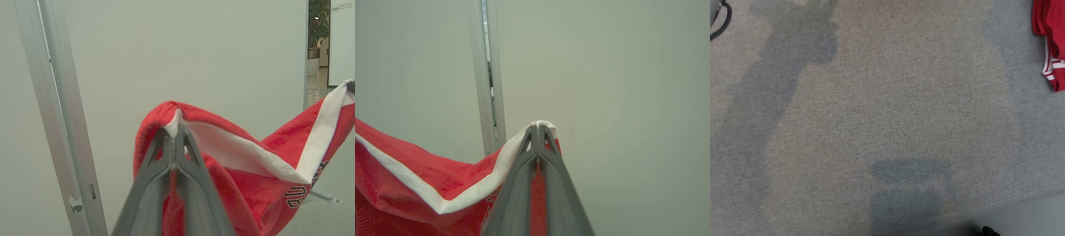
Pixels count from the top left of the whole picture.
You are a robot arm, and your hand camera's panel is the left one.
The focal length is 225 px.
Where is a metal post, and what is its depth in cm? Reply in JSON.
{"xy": [54, 100], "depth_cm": 39.7}
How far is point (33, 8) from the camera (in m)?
0.361
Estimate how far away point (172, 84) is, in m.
0.564
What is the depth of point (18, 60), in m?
0.356
